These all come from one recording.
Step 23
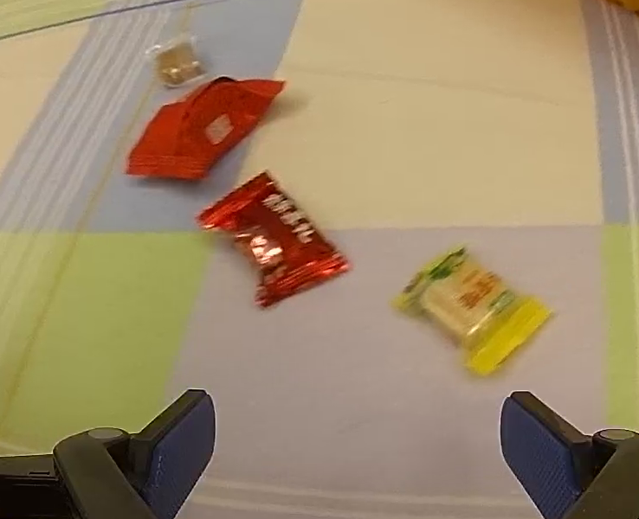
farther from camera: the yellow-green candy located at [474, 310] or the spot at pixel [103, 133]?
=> spot at pixel [103, 133]
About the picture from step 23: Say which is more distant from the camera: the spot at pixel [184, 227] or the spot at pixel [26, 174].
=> spot at pixel [26, 174]
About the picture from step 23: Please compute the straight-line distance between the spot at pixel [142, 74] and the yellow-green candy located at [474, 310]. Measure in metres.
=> 0.232
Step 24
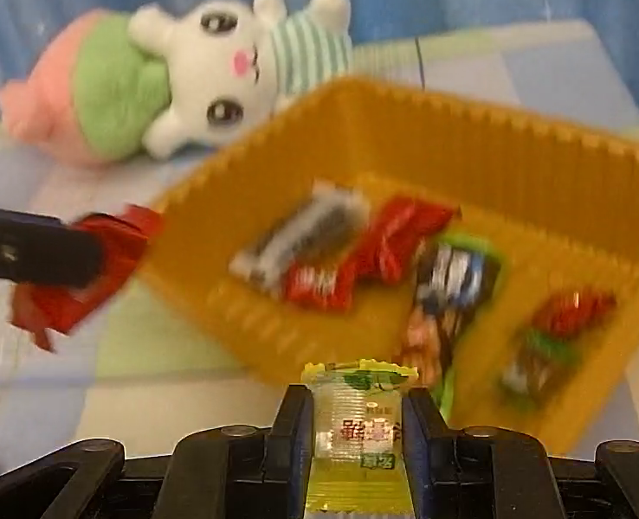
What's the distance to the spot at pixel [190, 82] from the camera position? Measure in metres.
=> 0.504
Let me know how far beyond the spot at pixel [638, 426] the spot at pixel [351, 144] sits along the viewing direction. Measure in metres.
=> 0.183
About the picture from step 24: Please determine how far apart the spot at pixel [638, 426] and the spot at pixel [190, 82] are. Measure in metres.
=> 0.410
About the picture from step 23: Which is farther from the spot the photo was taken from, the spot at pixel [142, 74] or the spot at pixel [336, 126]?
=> spot at pixel [142, 74]
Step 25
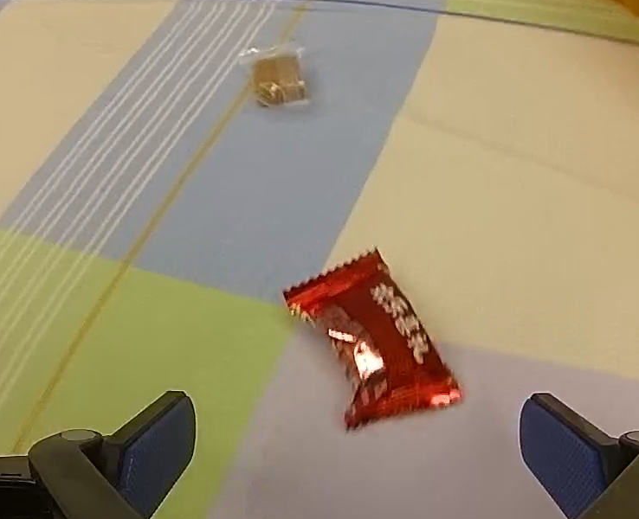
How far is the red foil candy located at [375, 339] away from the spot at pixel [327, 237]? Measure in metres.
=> 0.054
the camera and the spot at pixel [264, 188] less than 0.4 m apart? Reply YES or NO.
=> YES
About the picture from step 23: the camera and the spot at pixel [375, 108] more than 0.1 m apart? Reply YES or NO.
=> YES
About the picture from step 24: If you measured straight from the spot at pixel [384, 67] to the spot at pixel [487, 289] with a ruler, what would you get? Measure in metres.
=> 0.335
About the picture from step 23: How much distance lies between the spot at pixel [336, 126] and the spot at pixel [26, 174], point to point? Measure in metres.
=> 0.168
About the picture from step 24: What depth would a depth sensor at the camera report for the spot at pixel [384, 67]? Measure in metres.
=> 0.600
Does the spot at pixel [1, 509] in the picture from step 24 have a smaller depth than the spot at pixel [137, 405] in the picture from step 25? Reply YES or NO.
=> YES
